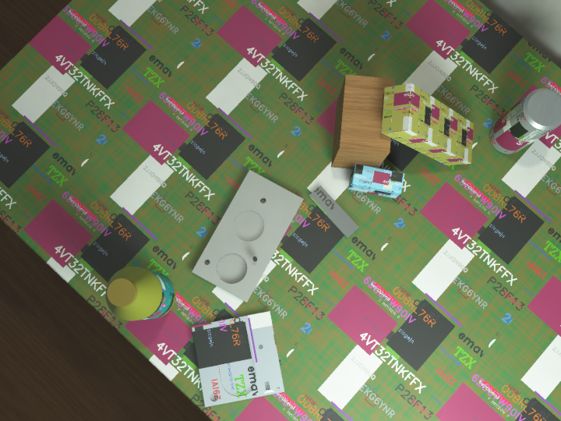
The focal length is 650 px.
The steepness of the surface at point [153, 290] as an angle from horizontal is 64 degrees.
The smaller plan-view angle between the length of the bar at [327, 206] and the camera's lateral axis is 48 degrees.
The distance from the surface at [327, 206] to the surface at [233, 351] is 23cm.
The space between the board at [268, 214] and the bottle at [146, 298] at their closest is 3cm.
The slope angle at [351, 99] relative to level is 0 degrees.
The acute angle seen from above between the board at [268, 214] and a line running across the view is 61 degrees.
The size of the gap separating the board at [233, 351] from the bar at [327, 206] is 15cm.
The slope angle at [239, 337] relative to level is 0 degrees.
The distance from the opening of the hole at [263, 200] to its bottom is 1cm.
